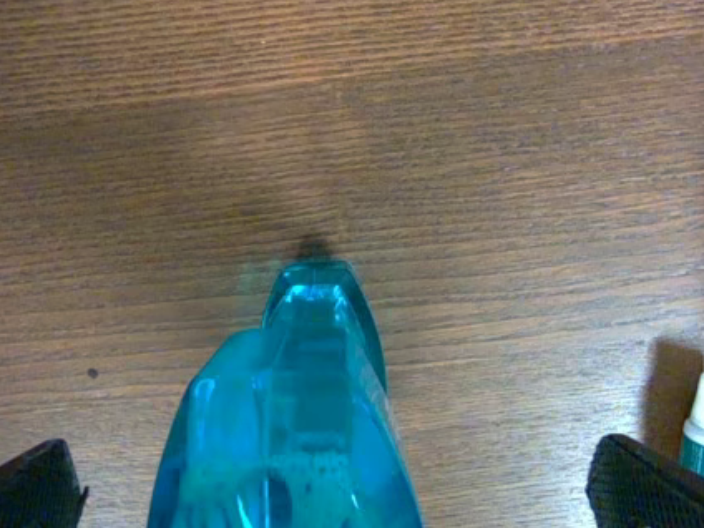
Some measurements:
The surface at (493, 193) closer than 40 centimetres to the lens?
Yes.
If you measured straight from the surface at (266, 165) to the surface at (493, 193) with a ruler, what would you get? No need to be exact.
Close to 8 centimetres.
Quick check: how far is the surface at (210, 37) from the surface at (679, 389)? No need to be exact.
Around 21 centimetres.
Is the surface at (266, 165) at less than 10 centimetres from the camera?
No.
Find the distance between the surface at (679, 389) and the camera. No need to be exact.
20 centimetres from the camera.
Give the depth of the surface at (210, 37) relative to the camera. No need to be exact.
Its depth is about 18 centimetres.
